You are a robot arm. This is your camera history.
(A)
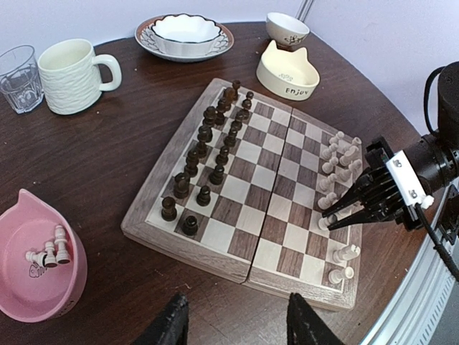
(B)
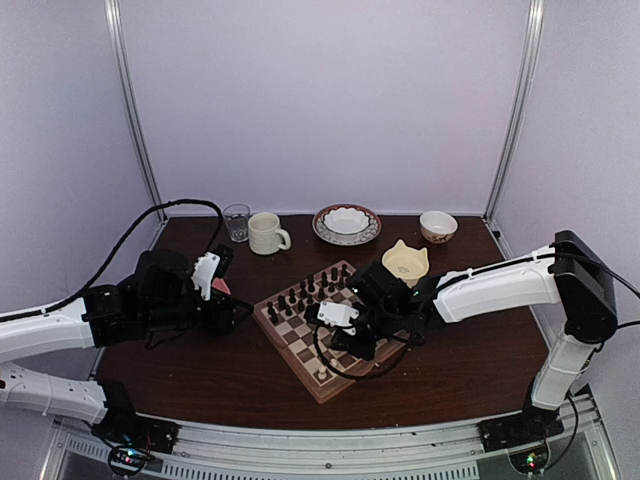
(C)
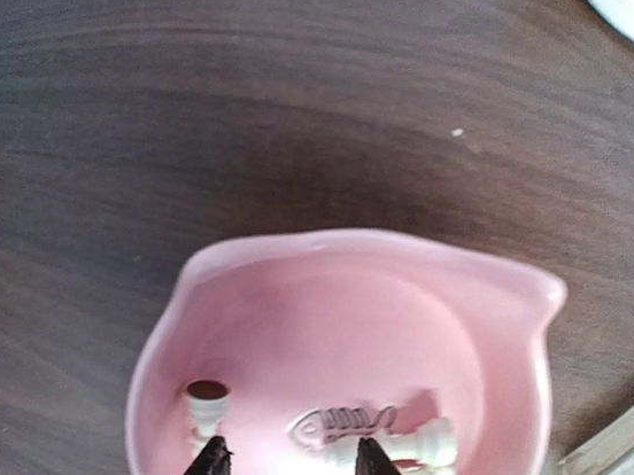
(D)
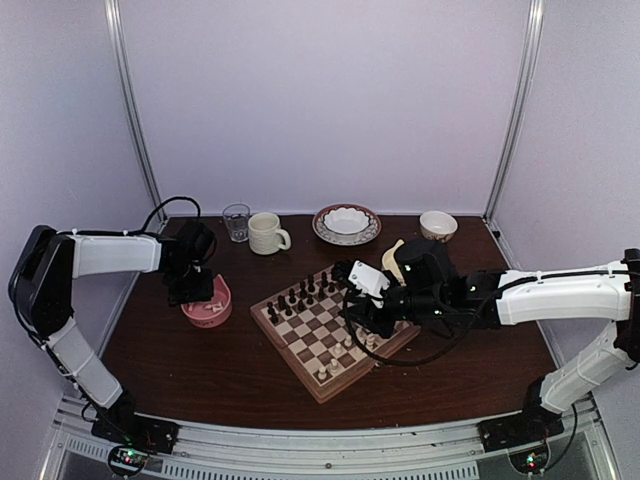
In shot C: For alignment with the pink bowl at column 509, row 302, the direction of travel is right.
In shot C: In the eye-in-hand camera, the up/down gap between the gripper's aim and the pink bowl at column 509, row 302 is 4.0 cm up.
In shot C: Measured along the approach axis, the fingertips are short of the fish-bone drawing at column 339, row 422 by 2.6 cm.
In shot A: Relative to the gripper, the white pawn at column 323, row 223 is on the right.
